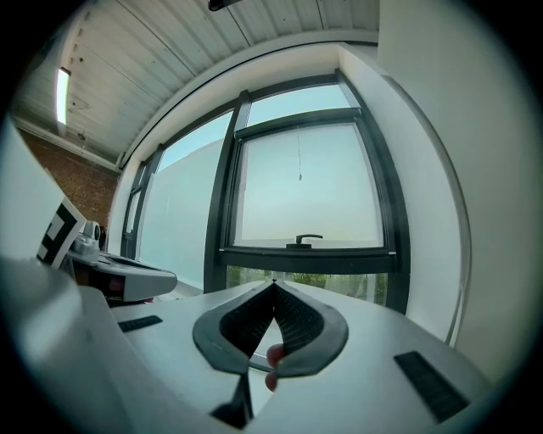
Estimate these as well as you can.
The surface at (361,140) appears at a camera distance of 57.8 cm.
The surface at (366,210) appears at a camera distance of 54.3 cm.
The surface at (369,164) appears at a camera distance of 54.4 cm.
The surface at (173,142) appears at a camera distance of 147.3 cm.
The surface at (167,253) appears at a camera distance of 96.4 cm.
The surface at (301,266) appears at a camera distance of 52.8 cm.
